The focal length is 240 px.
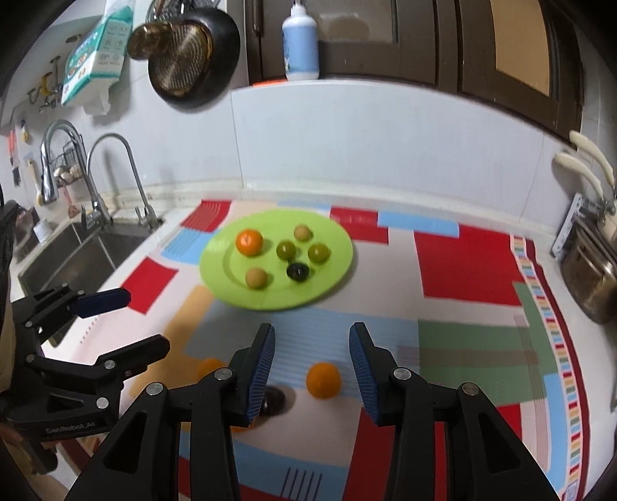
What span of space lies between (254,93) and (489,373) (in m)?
0.53

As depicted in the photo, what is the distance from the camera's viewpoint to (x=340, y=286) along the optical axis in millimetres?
300

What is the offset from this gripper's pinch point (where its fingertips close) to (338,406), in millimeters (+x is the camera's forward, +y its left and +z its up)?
(57, -23, -91)

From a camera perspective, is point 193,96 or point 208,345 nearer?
point 208,345

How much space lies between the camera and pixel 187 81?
0.28 m

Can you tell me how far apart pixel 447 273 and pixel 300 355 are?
239mm

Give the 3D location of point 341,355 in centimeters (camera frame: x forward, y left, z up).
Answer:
(22.6, -3.0, -9.1)

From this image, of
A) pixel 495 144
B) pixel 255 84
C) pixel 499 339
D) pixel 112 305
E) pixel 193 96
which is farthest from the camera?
pixel 255 84

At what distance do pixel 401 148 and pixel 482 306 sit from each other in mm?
277

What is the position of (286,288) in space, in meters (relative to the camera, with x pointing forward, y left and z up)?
(0.290, 0.032, -0.028)

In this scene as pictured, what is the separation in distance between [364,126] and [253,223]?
0.25 metres

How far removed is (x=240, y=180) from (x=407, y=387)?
1.566 feet

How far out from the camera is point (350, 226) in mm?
395

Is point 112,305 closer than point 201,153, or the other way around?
point 112,305

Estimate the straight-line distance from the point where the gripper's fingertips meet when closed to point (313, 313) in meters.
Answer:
0.14

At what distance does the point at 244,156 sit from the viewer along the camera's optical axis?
0.42m

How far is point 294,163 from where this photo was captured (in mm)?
407

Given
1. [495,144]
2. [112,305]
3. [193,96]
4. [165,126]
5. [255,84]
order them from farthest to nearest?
[165,126] → [255,84] → [193,96] → [495,144] → [112,305]

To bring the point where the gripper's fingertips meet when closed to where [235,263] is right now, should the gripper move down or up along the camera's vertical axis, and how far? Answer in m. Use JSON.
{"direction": "up", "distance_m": 0.038}

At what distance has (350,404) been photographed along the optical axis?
0.612 ft

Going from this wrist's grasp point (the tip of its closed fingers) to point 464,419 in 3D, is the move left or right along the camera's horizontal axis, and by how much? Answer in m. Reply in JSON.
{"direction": "right", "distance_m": 0.045}

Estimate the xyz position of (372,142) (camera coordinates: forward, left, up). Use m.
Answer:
(0.349, -0.101, 0.203)

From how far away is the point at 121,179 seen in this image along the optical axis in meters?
0.51

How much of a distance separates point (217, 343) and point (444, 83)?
0.54m

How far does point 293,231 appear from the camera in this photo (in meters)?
0.38

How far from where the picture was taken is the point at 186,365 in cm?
21.4
